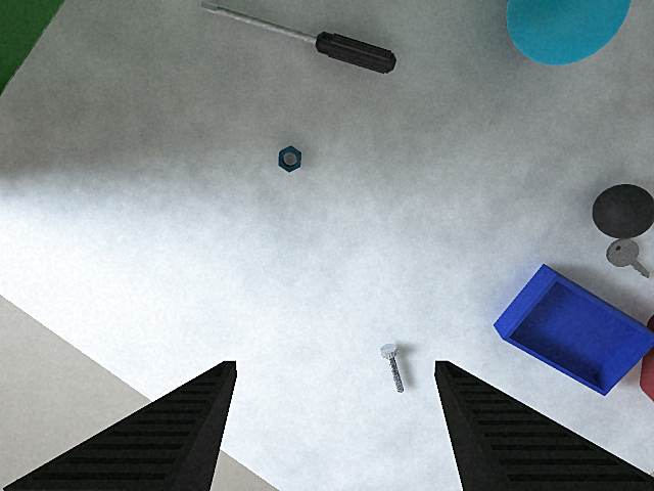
**Question:** What's the spatial distance between the ball @ (x=563, y=28) and the nut @ (x=284, y=164)?
**Answer:** Straight line: 7.6 in.

**Question:** What's the spatial distance between the bolt @ (x=390, y=355) and the key @ (x=625, y=255)?
**Answer:** Straight line: 8.0 in.

**Question:** What's the spatial distance between the screwdriver @ (x=321, y=41) and the tray @ (x=574, y=330)?
**Answer:** Straight line: 12.2 in.

**Question:** What's the spatial distance between the surface at (x=577, y=26) and the surface at (x=651, y=143)?
**Answer:** Straight line: 5.5 in.

**Question:** What's the spatial distance between the surface at (x=236, y=333) and the surface at (x=598, y=399)?
**Answer:** Straight line: 13.0 in.

**Question:** What's the spatial distance between the surface at (x=354, y=23) and the surface at (x=11, y=185)?
**Answer:** Straight line: 11.1 in.

**Question:** I want to know how far the nut @ (x=284, y=164) is from the camera.
**Answer:** Looks like 13.4 in.

